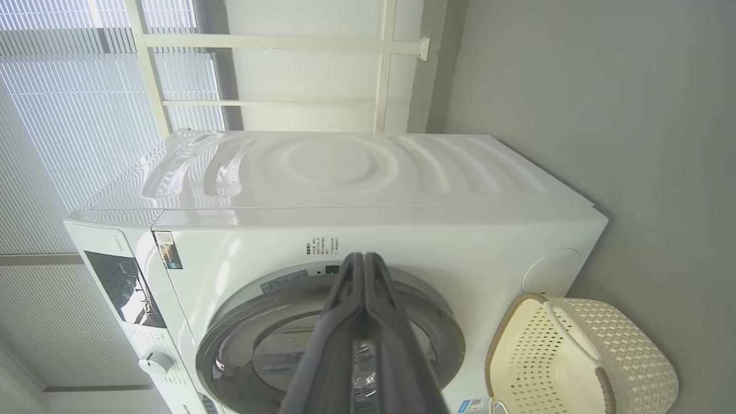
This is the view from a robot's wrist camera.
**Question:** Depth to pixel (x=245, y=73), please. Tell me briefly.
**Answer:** Pixel (x=245, y=73) has a depth from the camera of 50 in.

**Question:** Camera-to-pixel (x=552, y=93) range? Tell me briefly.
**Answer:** In camera coordinates, pixel (x=552, y=93) has a depth of 27 in.

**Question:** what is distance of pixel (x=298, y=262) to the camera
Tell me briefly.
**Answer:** By my estimate, pixel (x=298, y=262) is 18 in from the camera.

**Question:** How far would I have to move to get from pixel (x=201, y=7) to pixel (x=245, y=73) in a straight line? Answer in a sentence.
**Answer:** In the real scene, pixel (x=201, y=7) and pixel (x=245, y=73) are separated by 10 in, point to point.

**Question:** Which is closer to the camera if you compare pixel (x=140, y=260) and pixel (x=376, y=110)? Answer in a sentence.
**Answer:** In the depth comparison of pixel (x=140, y=260) and pixel (x=376, y=110), the closer one is pixel (x=140, y=260).

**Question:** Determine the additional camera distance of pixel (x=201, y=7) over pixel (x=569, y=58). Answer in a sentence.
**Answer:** Pixel (x=201, y=7) sits deeper in the scene than pixel (x=569, y=58), by 20 in.

